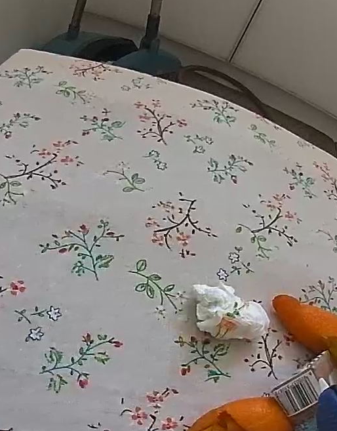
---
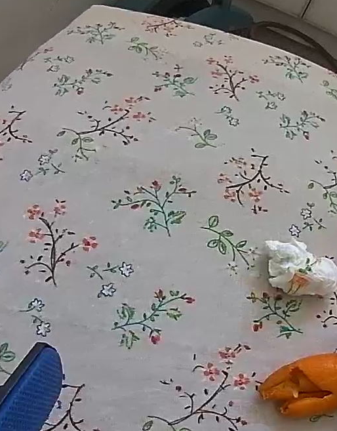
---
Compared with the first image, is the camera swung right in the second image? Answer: no
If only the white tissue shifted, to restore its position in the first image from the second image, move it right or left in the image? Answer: left
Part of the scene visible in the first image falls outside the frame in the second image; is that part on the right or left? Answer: right
